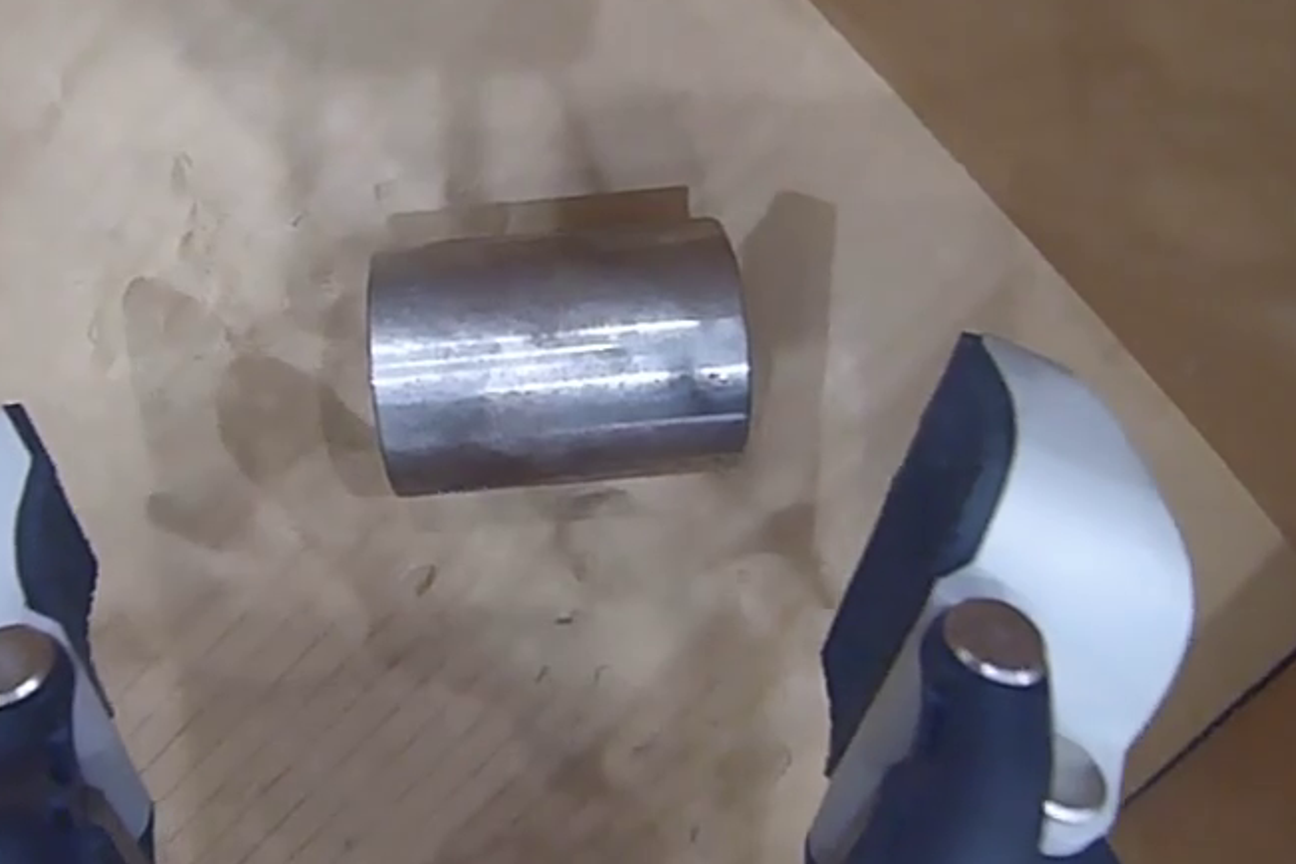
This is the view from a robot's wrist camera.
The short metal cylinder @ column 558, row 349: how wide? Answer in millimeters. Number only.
35
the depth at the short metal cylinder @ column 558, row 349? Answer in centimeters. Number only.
13.0
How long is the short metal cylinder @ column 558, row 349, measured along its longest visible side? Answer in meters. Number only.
0.051
